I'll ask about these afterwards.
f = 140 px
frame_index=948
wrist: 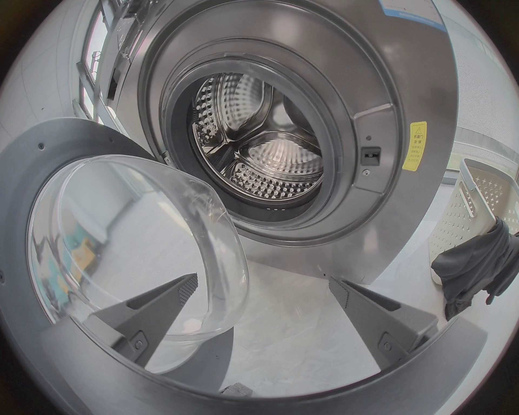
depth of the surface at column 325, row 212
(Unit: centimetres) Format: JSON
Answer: {"answer_cm": 21}
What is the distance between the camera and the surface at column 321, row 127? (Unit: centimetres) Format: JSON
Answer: {"answer_cm": 12}
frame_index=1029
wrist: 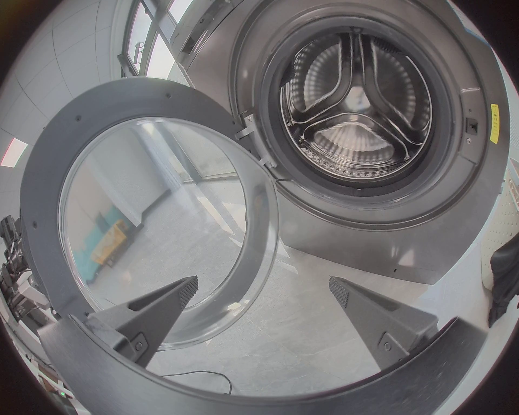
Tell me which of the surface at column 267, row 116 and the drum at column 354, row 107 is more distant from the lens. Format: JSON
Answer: {"answer": "drum at column 354, row 107"}
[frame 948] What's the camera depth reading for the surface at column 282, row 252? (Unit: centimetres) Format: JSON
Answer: {"answer_cm": 38}
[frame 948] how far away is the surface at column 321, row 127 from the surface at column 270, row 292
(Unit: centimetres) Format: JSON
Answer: {"answer_cm": 54}
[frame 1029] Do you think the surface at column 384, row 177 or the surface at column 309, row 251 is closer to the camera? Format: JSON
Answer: {"answer": "surface at column 384, row 177"}
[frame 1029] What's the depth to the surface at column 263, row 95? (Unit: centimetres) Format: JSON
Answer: {"answer_cm": 20}
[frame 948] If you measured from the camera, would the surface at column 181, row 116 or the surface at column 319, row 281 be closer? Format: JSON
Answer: {"answer": "surface at column 181, row 116"}
